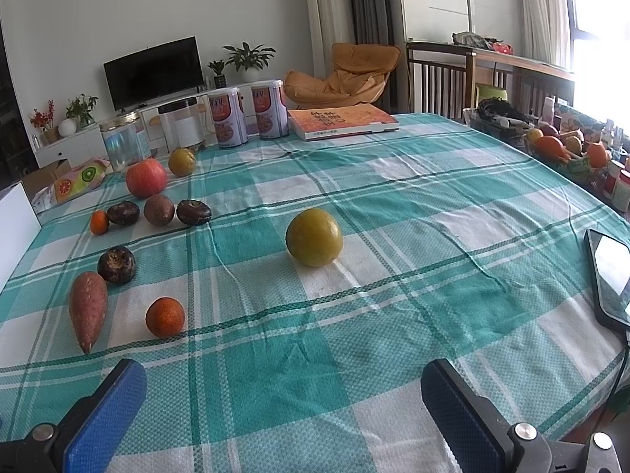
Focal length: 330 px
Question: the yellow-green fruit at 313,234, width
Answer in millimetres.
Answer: Roughly 49 millimetres.

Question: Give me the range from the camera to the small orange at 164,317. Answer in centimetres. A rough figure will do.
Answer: Around 23 centimetres.

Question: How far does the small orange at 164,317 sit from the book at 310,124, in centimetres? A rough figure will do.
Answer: Approximately 51 centimetres.

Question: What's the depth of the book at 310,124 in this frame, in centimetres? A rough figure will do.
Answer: It's 60 centimetres away.

